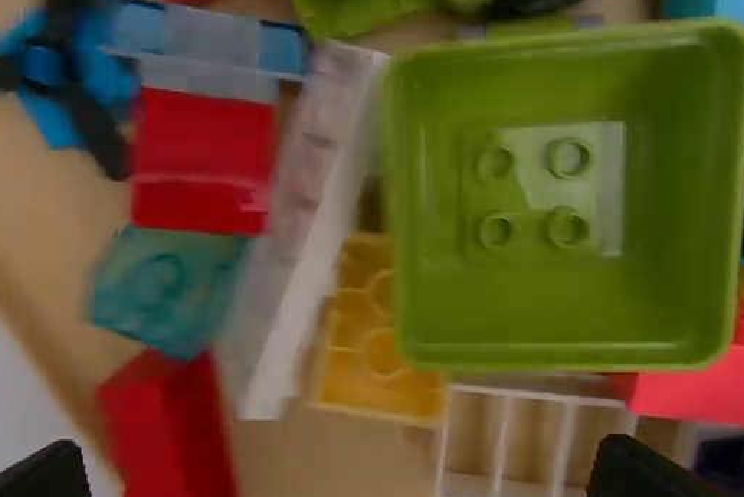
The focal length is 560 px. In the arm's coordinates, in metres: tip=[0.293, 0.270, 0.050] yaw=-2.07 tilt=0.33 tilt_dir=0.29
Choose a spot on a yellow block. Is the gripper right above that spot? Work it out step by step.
Yellow block: pixel (369, 362)
Going straight down, the gripper lands at: (384, 364)
Gap right in the image ≈ -0.004 m
Gap up in the image ≈ 0.000 m
Image right, in the arm's axes = (cos(yaw), sin(yaw)) = (cos(-2.07), sin(-2.07)) = (-0.479, -0.878)
Image up, in the arm's axes = (-sin(yaw), cos(yaw)) = (0.878, -0.479)
Move = gap right × image right + gap up × image up = -0.004 × (-0.479, -0.878) + 0.000 × (0.878, -0.479) = (0.002, 0.004) m
New position = tip + move = (0.293, 0.270) + (0.002, 0.004) = (0.295, 0.274) m
Distance to move = √(0.002² + 0.004²) = 0.004 m
Lined up (within 0.02 m)? 0.004 < 0.02, so yes
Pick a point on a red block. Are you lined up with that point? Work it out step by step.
Red block: pixel (174, 470)
Going straight down, the gripper lands at: (384, 364)
Gap right in the image ≈ -0.059 m
Gap up in the image ≈ -0.036 m
Image right, in the arm's axes = (cos(yaw), sin(yaw)) = (cos(-2.07), sin(-2.07)) = (-0.479, -0.878)
Image up, in the arm's axes = (-sin(yaw), cos(yaw)) = (0.878, -0.479)
Move = gap right × image right + gap up × image up = -0.059 × (-0.479, -0.878) + (-0.036) × (0.878, -0.479) = (-0.003, 0.069) m
New position = tip + move = (0.293, 0.270) + (-0.003, 0.069) = (0.290, 0.339) m
Distance to move = √((-0.003)² + 0.069²) = 0.069 m
Lined up (within 0.02 m)? 0.069 ≥ 0.02, so no
